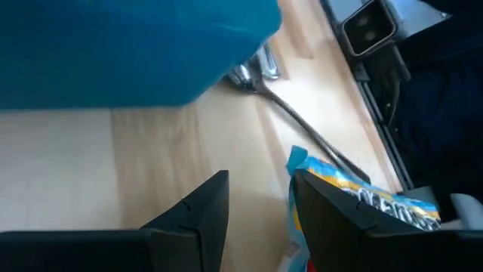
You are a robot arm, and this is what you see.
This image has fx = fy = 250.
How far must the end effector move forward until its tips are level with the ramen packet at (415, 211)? Close to 0.8 in.
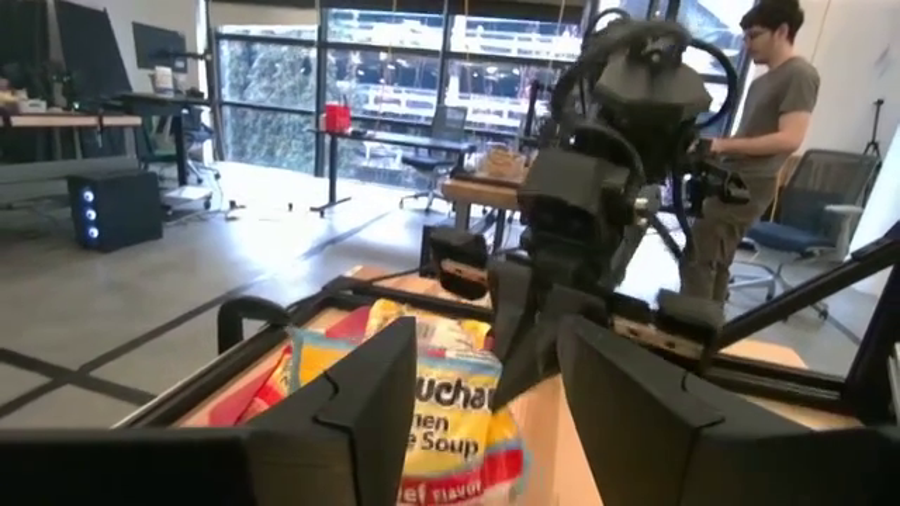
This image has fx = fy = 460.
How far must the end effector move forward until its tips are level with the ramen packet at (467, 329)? Close to 13.8 in.
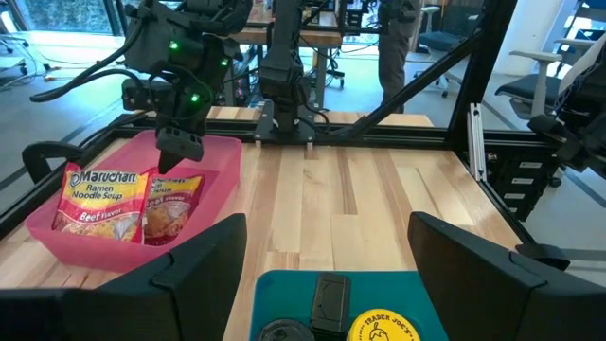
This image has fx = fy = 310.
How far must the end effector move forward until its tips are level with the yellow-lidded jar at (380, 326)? Close to 2.6 in.
